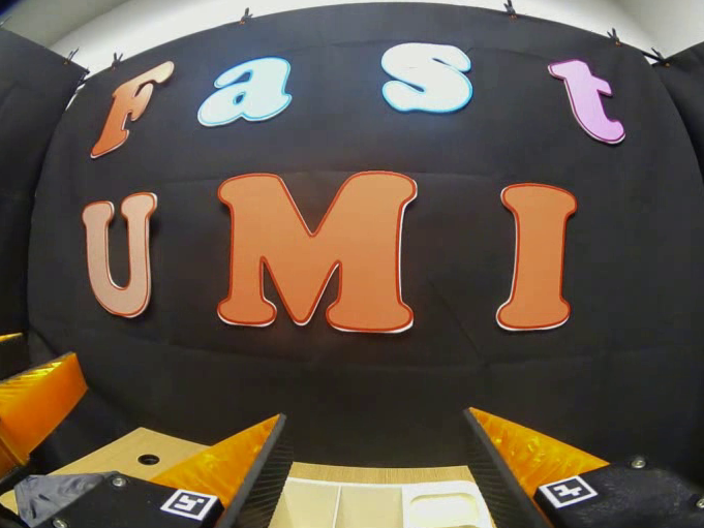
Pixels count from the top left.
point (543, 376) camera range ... 54.0 cm
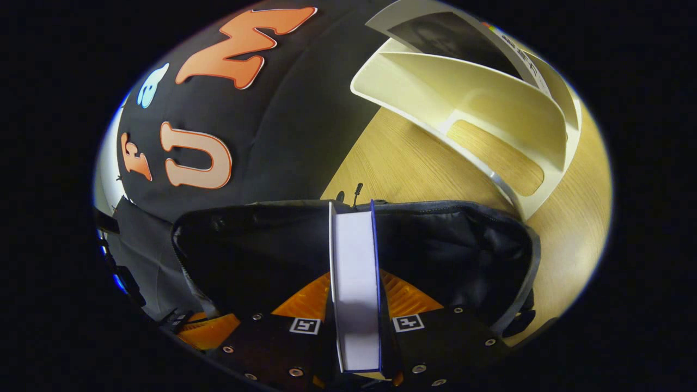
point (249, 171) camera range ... 53.1 cm
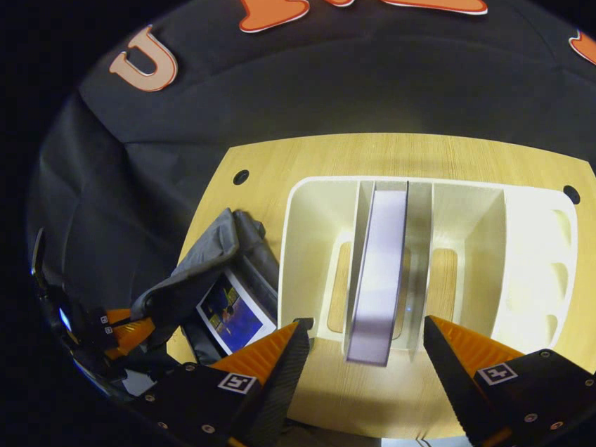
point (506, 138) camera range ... 30.4 cm
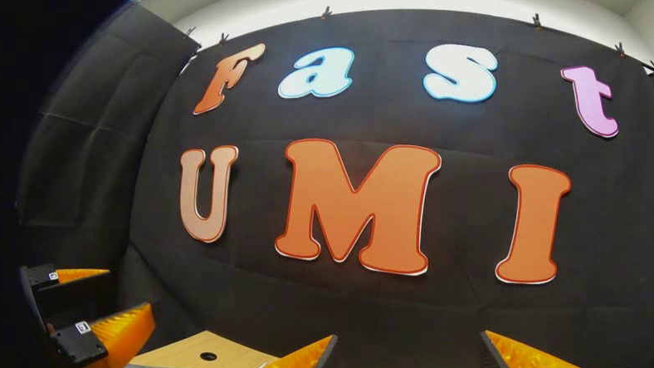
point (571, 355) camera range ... 32.2 cm
